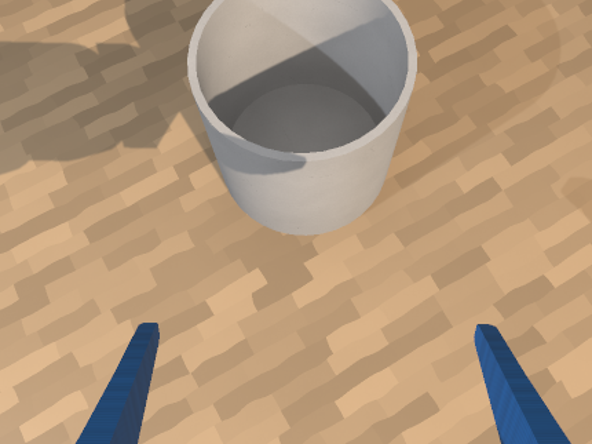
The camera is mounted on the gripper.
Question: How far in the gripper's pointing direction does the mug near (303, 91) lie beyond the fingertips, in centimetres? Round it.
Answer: Estimated 19 centimetres.

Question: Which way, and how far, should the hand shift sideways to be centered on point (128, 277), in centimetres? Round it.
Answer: I'd say 8 centimetres left.

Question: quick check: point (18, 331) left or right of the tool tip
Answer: Should be left.

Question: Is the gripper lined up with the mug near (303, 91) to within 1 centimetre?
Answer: no

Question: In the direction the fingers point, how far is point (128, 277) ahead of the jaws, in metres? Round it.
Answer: Around 0.12 metres to go.

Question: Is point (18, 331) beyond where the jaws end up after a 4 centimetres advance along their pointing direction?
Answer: yes

